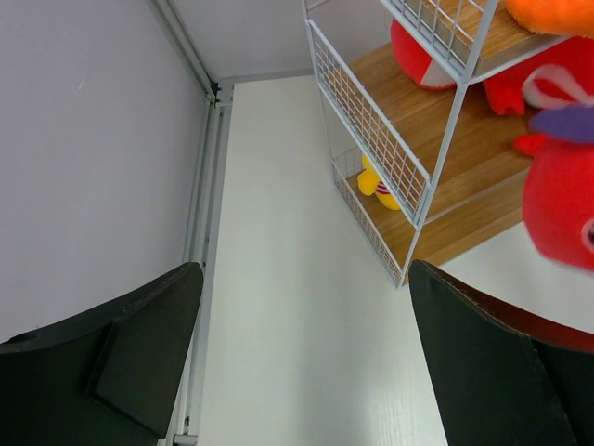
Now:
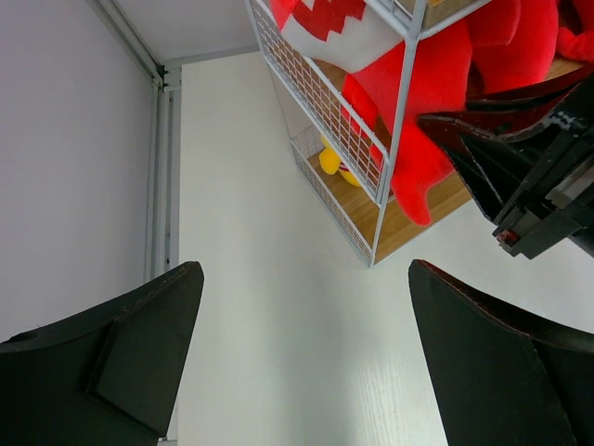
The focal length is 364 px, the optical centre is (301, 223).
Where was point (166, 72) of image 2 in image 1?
[219, 88]
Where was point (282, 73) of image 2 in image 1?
[334, 100]
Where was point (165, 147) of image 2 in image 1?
[212, 157]
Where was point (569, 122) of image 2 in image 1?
moved
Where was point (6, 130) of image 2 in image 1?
[83, 132]
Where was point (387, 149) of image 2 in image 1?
[430, 174]
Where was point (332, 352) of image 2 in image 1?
[354, 368]
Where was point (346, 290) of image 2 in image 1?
[373, 308]
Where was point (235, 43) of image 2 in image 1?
[285, 66]
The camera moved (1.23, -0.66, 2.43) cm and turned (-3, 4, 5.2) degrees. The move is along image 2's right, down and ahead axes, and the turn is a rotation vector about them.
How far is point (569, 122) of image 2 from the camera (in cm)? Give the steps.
Match in image 1: it moved, so can't triangulate
Depth by eye ≈ 12.0 cm
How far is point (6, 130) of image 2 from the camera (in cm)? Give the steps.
Match in image 1: (83, 132)
Lens distortion: small
Corrected for the turn = (83, 132) rotated by (3, -4, -5.2) degrees = (35, 129)
Disparity in x = 35 − 6 = 29 px
Pixels from centre = 35 − 301 = -266 px
Depth = (focal length × move right − pixels from centre × move ahead) ÷ disparity = (364 × 1.23 − (-266) × 2.43) ÷ 29 = (447.72 − (-646.38)) ÷ 29 = 1094.1 ÷ 29 = 37.7 cm
